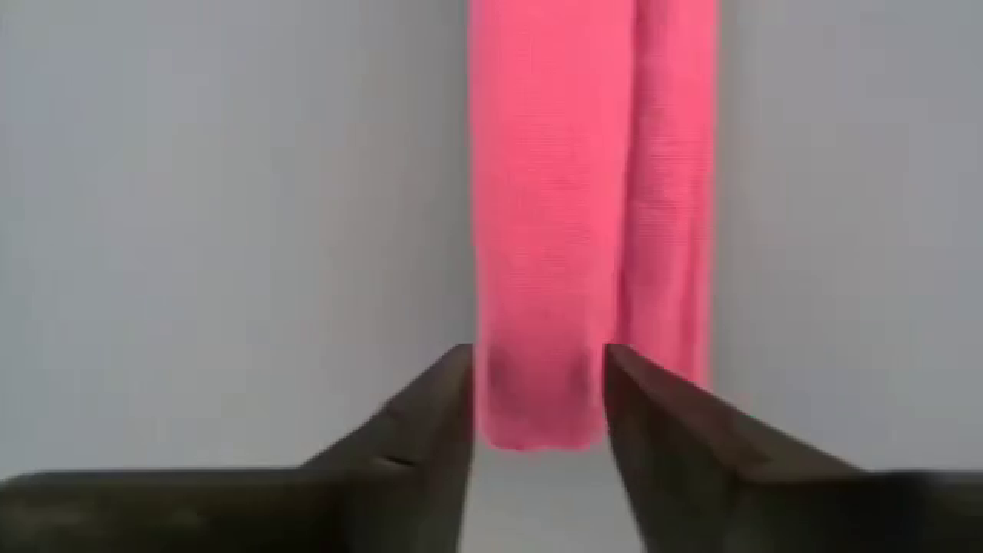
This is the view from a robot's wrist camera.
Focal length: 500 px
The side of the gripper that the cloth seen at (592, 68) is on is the right.
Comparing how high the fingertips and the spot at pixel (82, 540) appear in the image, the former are higher.
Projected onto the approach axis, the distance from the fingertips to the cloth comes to 2.5 cm.
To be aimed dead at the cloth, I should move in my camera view up.
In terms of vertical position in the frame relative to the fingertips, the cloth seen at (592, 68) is further up.
